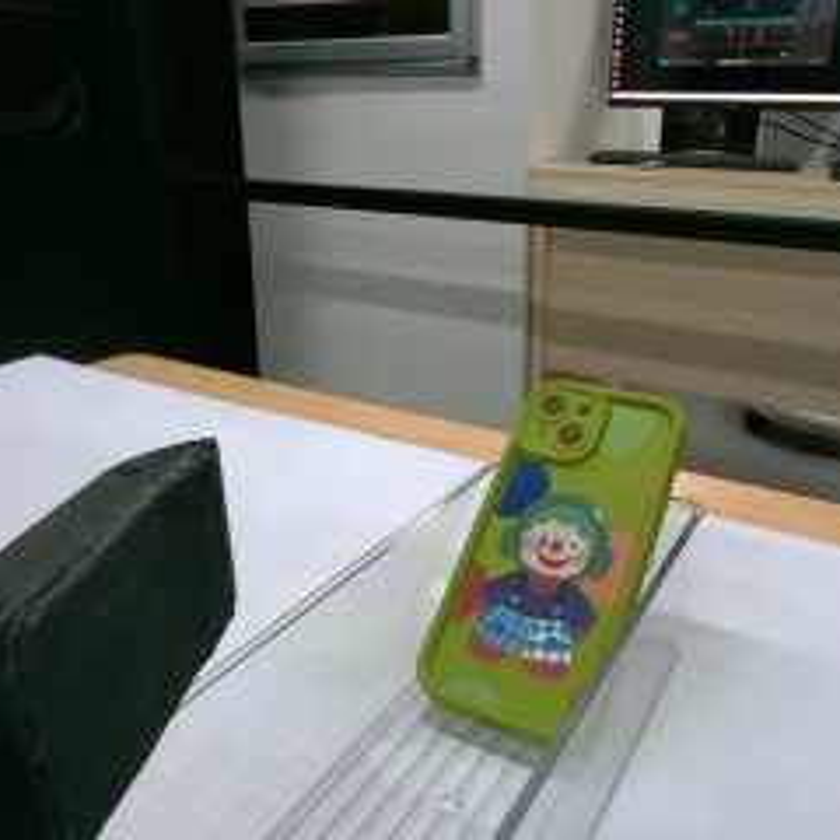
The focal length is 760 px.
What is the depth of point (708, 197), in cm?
135.1
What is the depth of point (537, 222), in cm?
122.3
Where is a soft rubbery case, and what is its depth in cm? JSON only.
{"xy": [547, 575], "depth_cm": 30.6}
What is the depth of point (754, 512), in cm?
49.7
